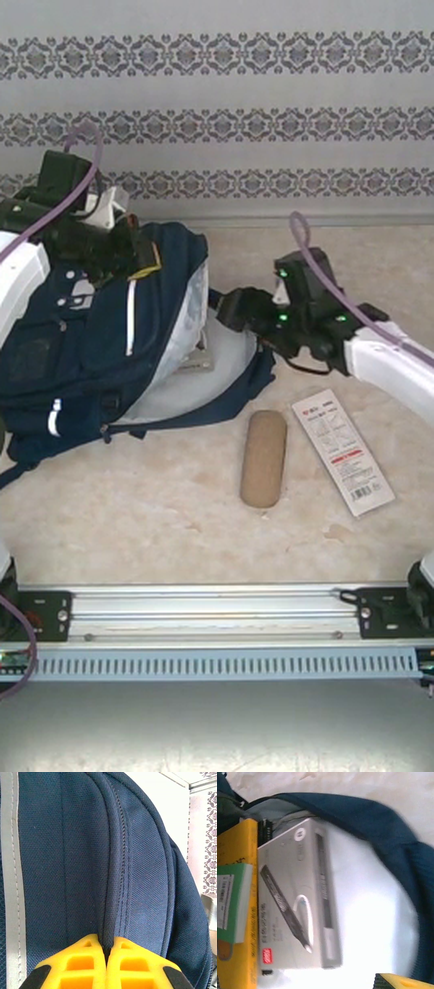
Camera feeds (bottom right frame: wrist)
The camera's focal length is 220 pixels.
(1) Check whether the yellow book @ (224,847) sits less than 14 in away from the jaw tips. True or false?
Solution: True
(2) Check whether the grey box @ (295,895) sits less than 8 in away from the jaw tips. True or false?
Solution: True
